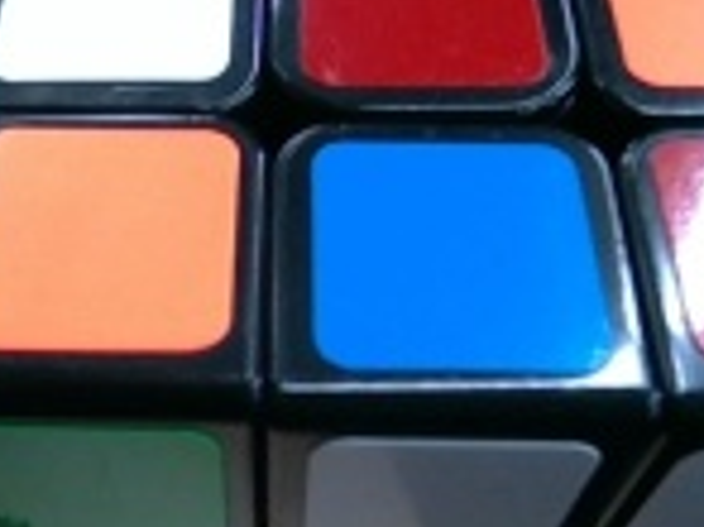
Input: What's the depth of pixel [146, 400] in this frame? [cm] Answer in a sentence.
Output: The picture puts pixel [146, 400] at a depth of 6.0 cm.
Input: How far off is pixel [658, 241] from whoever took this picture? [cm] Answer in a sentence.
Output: Along the camera's viewing axis, pixel [658, 241] is 6.5 cm out.
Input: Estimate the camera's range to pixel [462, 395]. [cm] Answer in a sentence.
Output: Looking through the camera, pixel [462, 395] is about 6.1 cm away.
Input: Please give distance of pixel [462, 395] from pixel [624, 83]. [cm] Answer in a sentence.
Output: The straight-line distance between pixel [462, 395] and pixel [624, 83] is 2.6 cm.
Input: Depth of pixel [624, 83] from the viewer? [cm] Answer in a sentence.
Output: The estimated depth of pixel [624, 83] from the camera is 7.3 cm.
